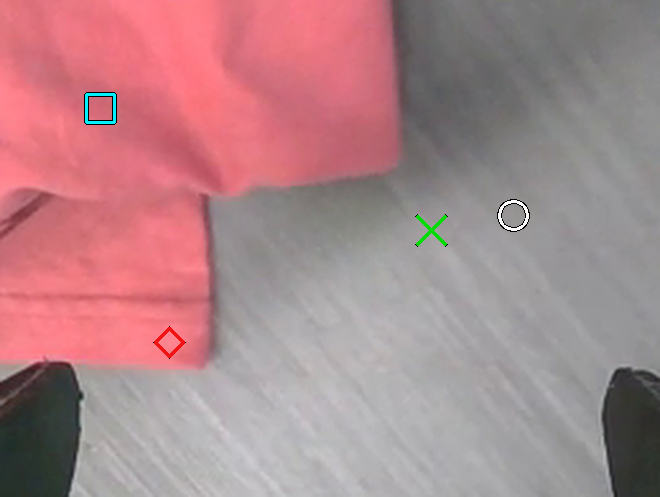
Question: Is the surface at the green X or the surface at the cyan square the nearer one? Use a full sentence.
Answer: Of the surface at the green X and the surface at the cyan square, the lower depth value goes to the surface at the cyan square.

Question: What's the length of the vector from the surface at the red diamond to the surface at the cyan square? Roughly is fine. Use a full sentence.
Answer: The direct distance between the surface at the red diamond and the surface at the cyan square works out to 8cm.

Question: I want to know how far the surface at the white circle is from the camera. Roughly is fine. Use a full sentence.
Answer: The image puts the surface at the white circle at a depth of 28cm.

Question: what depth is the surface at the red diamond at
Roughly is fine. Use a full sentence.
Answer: The surface at the red diamond is at a depth of 29cm.

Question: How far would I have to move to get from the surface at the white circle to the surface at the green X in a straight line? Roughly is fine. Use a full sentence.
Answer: The Euclidean distance from the surface at the white circle to the surface at the green X measures 2cm.

